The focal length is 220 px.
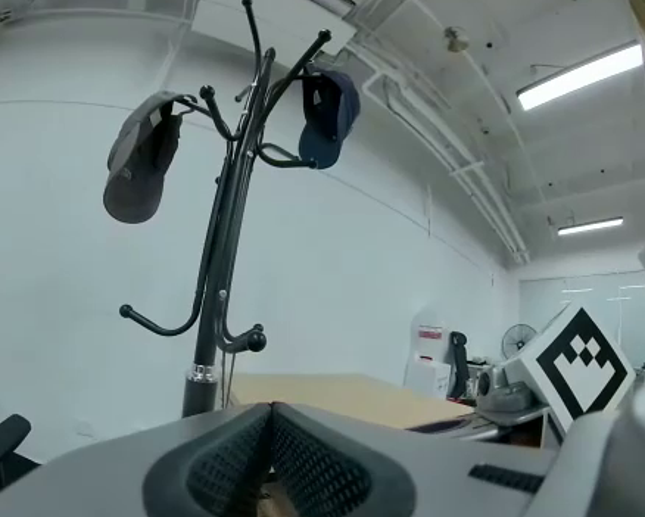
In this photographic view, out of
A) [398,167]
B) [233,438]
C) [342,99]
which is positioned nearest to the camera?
[233,438]

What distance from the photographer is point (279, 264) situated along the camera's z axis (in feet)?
4.290

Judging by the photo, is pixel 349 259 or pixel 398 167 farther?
pixel 398 167

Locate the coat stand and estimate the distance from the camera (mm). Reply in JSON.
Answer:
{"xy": [220, 259], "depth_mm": 312}

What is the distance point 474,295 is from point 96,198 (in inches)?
160.07

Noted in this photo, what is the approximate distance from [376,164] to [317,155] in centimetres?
178.4

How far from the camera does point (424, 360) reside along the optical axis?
1811 millimetres

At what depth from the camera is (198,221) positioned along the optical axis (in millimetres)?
1072

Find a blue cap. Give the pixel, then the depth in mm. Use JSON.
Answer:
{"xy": [327, 115], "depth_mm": 520}

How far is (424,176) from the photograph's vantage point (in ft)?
8.493

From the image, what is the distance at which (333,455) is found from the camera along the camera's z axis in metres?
0.060

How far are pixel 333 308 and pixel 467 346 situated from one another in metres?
2.400

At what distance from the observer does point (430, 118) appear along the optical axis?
1807mm

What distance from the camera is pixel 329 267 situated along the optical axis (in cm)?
152.3

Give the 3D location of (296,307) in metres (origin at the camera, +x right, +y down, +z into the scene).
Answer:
(-0.151, 0.294, 1.324)

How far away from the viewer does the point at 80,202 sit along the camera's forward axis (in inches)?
28.27

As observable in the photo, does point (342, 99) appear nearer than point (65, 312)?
Yes

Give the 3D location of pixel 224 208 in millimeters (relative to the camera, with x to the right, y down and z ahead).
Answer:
(-156, -86, 340)

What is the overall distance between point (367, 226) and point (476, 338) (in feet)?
8.410

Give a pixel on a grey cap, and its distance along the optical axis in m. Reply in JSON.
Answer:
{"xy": [142, 158], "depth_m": 0.350}
